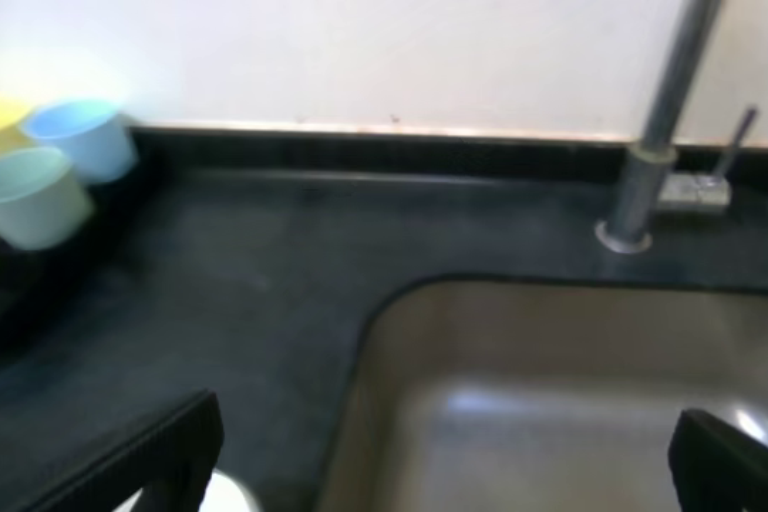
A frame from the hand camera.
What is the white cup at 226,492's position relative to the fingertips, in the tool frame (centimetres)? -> left 13.4 cm, then down 17.8 cm, then forward 10.6 cm
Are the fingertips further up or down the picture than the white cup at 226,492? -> up
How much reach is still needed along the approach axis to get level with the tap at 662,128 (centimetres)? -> about 28.9 cm
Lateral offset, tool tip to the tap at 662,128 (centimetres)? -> right 15.7 cm
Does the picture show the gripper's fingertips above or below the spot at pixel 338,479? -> above
